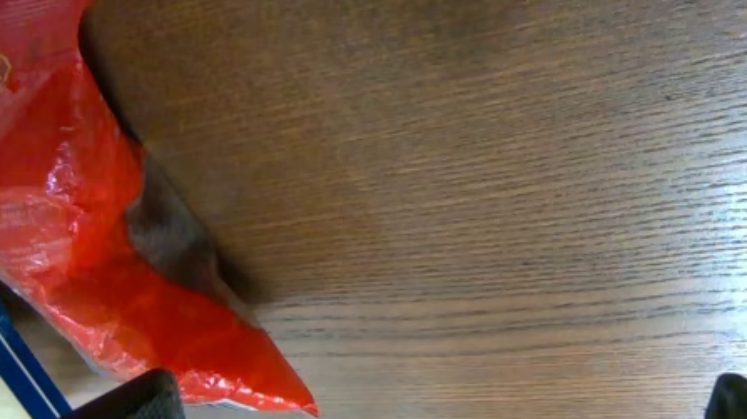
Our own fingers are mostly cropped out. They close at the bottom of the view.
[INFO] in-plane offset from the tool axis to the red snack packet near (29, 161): left by 4.4 inches; up by 0.8 inches
